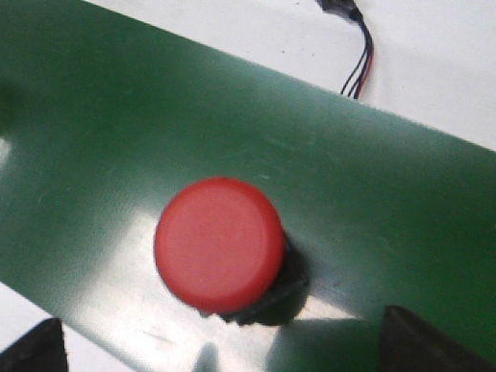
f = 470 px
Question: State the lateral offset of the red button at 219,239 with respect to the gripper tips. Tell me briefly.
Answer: About 0.3 cm to the left, I think.

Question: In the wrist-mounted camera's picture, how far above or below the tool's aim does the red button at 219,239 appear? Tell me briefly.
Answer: Just 2.2 cm up.

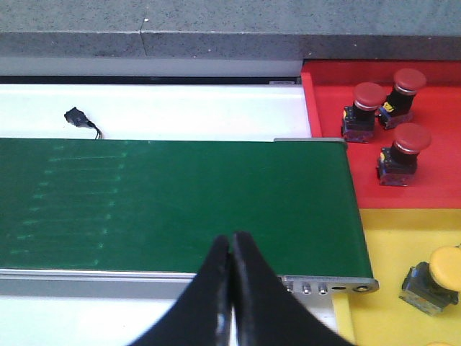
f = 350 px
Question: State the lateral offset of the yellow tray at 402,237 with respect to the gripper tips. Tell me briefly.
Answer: About 18.5 cm to the right, I think.

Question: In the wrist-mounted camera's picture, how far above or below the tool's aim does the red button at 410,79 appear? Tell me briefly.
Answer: Just 1.5 cm up.

